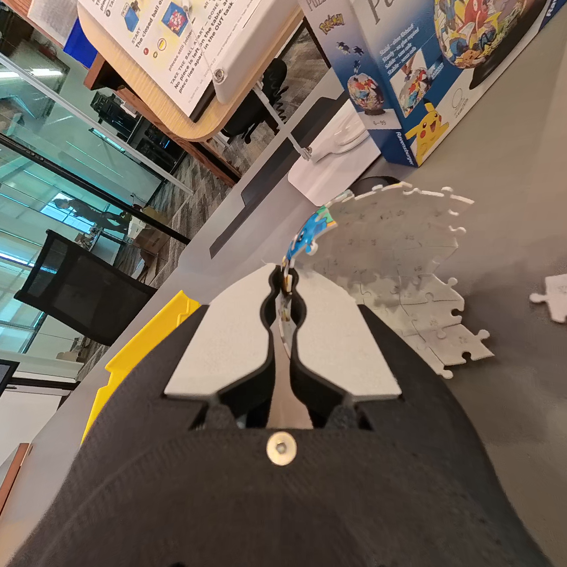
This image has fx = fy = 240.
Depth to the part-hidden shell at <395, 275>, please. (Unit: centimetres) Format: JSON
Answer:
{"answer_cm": 19}
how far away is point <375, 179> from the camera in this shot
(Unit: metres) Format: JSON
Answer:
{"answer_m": 0.26}
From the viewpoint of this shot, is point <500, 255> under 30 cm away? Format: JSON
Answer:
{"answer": true}
